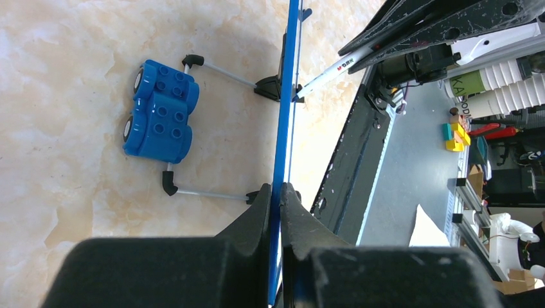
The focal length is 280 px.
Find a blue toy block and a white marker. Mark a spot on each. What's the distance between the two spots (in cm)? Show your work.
Blue toy block: pixel (157, 134), depth ~ 24.1 cm
White marker: pixel (353, 58), depth ~ 22.6 cm
Gap in the image plane ~ 17.7 cm
Depth gap = 24.1 - 22.6 = 1.5 cm
Straight-line distance = sqrt(gap in the image plane**2 + depth gap**2) = sqrt(17.7**2 + 1.5**2) = 17.8 cm
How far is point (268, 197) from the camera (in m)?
0.120
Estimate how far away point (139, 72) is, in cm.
26.3
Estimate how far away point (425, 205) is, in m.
0.681
